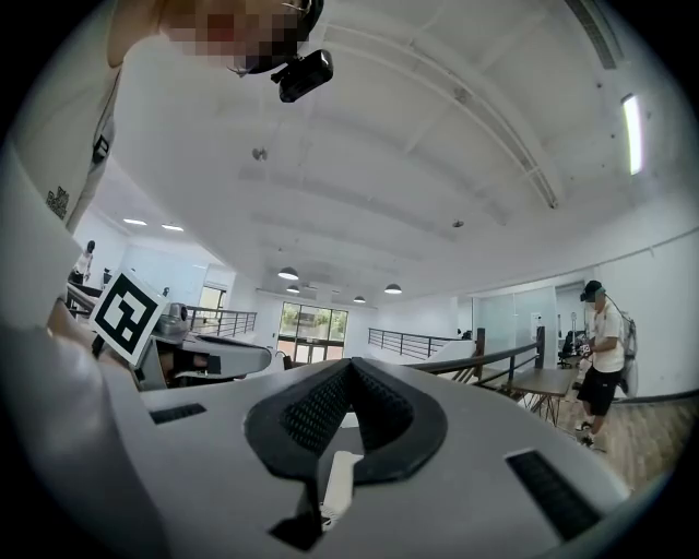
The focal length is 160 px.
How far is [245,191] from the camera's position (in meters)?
3.123

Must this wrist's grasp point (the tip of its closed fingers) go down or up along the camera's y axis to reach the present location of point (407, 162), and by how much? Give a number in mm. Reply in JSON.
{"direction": "up", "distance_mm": 1896}

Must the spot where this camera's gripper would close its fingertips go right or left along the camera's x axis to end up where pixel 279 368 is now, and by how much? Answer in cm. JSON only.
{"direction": "left", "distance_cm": 21.4}

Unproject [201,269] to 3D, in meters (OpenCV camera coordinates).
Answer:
(-4.829, -0.316, 4.286)

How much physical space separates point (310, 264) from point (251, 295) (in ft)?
9.332

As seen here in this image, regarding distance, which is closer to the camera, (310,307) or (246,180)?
(246,180)

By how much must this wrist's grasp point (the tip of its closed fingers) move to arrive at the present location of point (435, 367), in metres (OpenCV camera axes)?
(0.547, 0.510, 0.799)

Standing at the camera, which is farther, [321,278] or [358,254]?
[321,278]

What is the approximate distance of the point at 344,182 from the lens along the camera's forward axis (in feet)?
9.427

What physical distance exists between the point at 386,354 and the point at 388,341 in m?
0.536

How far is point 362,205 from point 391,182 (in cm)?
90.0

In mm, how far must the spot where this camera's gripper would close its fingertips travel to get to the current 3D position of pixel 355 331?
7666

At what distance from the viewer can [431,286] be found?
195.79 inches

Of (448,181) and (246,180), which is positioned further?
(246,180)

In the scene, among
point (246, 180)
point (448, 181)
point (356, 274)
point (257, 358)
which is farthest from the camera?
point (356, 274)

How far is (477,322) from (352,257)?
4.742m

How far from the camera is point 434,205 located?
3.070 m

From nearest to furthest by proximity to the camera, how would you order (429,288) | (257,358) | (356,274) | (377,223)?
(257,358) → (377,223) → (429,288) → (356,274)

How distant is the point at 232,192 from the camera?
120.96 inches

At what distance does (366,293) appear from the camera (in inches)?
307.27

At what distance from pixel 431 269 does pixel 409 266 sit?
1017mm

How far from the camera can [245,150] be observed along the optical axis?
6.938ft

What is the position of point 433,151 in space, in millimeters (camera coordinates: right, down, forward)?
(1221, -1883, 1917)

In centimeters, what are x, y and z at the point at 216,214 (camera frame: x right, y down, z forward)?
(-293.0, -141.6, 290.8)

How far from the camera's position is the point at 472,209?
9.314 feet

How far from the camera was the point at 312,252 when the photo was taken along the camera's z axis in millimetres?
5497

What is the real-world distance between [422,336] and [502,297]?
9.244 ft
